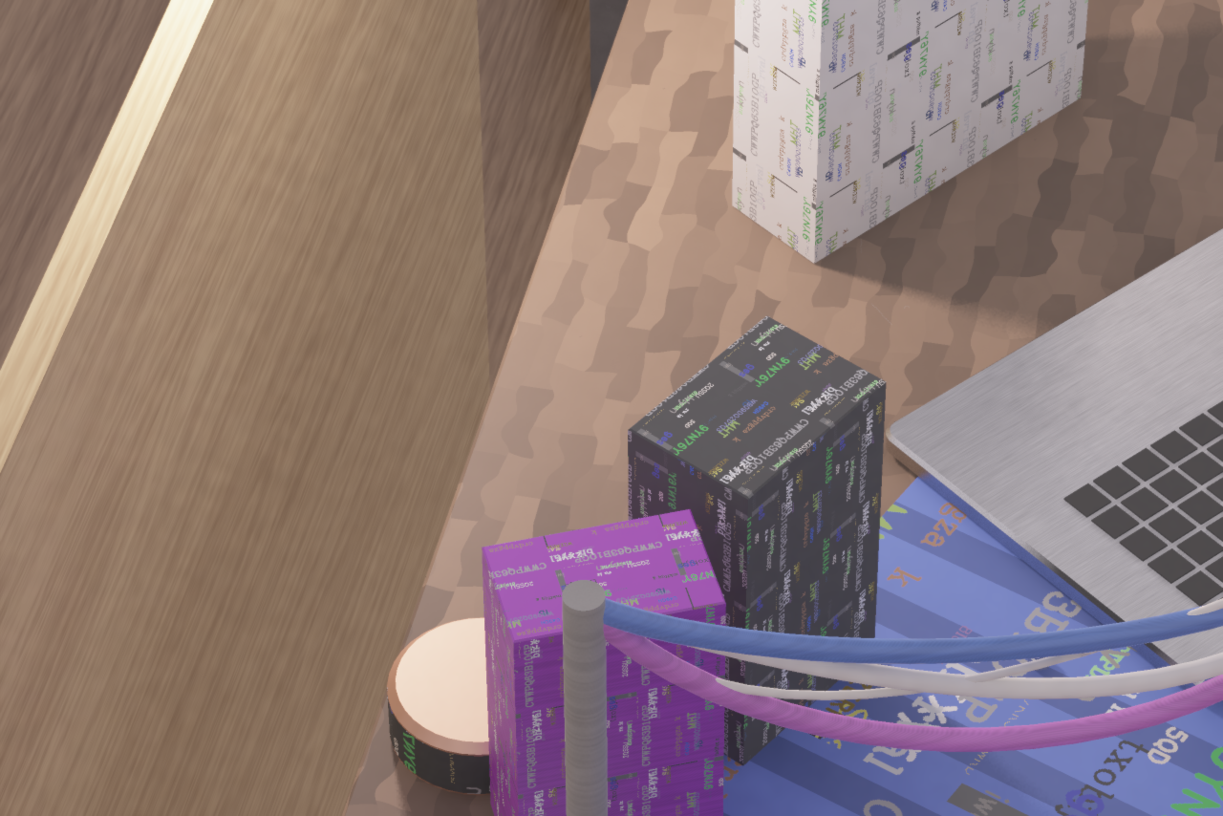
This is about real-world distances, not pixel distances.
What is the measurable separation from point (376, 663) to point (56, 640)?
28.65 inches

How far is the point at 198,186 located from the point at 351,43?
29.7cm

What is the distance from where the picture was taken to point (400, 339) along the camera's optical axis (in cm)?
287.0

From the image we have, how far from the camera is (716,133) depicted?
2512mm

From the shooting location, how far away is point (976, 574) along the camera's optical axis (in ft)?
7.459

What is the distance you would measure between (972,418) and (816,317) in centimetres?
11.5

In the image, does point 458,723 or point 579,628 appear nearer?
point 579,628

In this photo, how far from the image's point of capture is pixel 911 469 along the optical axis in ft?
7.615

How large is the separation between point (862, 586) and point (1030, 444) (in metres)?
0.163

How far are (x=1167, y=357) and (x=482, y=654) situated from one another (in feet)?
1.300

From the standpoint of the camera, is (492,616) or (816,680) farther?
(816,680)

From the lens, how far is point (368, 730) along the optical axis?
2.943 m

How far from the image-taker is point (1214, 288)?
240.1cm

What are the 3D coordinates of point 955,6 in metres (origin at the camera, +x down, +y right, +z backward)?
(-0.200, 0.171, -2.403)

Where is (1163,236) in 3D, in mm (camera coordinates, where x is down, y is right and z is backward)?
(-87, 280, -2451)

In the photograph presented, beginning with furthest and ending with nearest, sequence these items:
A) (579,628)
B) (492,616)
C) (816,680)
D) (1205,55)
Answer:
1. (1205,55)
2. (816,680)
3. (492,616)
4. (579,628)

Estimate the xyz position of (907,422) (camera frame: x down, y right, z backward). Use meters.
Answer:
(0.007, 0.143, -2.332)

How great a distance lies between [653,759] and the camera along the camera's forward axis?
6.845 feet

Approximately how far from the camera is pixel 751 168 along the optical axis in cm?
243.9

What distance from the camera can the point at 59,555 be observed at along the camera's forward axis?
86.85 inches

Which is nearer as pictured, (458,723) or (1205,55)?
(458,723)

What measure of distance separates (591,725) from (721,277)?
1.700ft

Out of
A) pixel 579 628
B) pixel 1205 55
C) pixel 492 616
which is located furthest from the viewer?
pixel 1205 55
